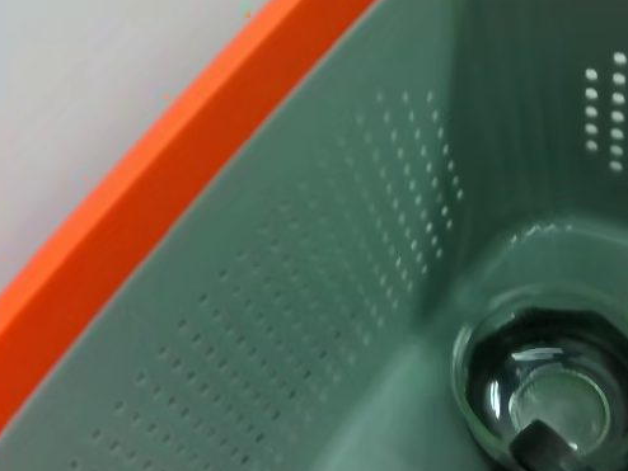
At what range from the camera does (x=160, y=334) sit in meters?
0.234

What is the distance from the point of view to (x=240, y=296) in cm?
25.5

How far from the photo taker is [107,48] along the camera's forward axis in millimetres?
224

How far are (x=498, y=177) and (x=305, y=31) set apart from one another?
14.3 cm

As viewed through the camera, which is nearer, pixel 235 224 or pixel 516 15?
pixel 235 224

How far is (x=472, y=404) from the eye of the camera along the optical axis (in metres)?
0.314

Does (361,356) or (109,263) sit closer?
(109,263)

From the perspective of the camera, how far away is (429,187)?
12.34 inches

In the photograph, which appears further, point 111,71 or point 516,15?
point 516,15

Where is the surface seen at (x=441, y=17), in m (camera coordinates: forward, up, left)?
(0.268, 0.075, -0.044)

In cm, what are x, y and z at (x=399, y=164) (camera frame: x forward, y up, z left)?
(29.1, 2.7, -3.2)

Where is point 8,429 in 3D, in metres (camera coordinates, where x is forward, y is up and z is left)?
(0.204, -0.051, 0.080)

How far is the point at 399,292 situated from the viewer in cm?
33.4

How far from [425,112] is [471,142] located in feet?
0.124

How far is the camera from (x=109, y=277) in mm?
210

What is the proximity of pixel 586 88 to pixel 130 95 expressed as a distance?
0.170 m

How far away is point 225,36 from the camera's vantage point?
0.254 meters

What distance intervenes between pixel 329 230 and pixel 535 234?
0.135 m

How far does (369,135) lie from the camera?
269 mm

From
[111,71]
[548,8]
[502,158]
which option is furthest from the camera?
[502,158]

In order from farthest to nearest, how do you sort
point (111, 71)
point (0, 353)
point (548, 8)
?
1. point (548, 8)
2. point (111, 71)
3. point (0, 353)

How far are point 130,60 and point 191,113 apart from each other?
0.035m

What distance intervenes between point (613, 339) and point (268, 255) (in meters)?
0.147
